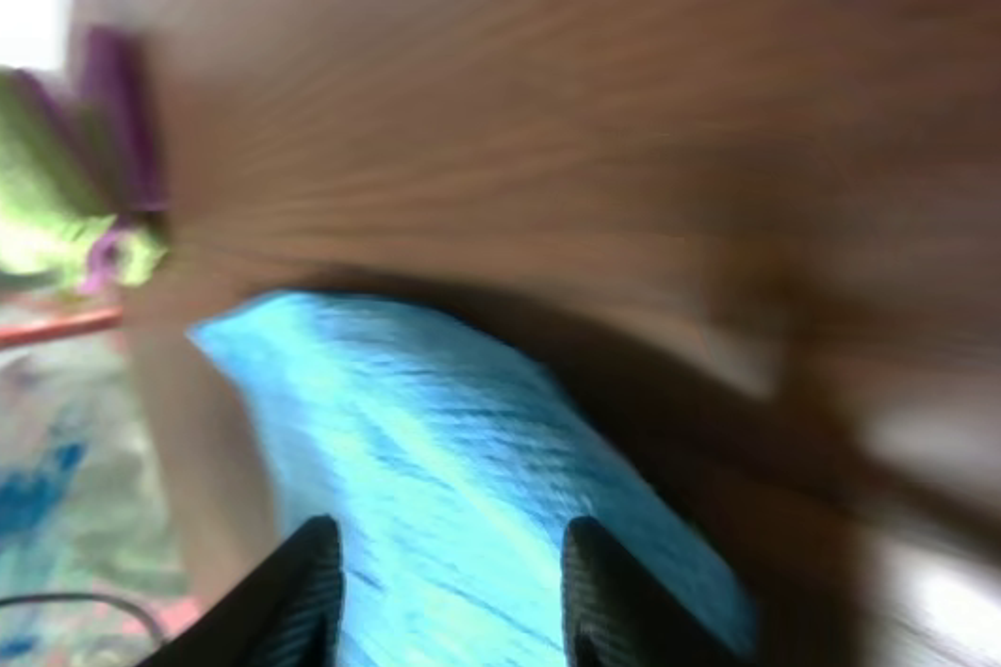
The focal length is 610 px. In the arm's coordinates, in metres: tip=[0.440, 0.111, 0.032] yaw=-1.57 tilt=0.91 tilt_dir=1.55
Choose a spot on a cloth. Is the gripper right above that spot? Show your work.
Cloth: pixel (474, 479)
Going straight down, the gripper lands at: (608, 471)
Gap right in the picture ≈ -0.032 m
Gap up in the picture ≈ -0.018 m
Picture right, in the arm's axes = (cos(yaw), sin(yaw)) = (cos(-1.57), sin(-1.57)) = (0.001, -1.000)
Picture up, in the arm's axes = (-sin(yaw), cos(yaw)) = (1.000, 0.001)
Move = gap right * picture right + gap up * picture up = -0.032 * (0.001, -1.000) + (-0.018) * (1.000, 0.001) = (-0.018, 0.032) m
New position = tip + move = (0.440, 0.111) + (-0.018, 0.032) = (0.422, 0.143) m
Length of the move = sqrt((-0.018)^2 + 0.032^2) = 0.037 m
Lined up (within 0.02 m)? 0.037 >= 0.02, so no
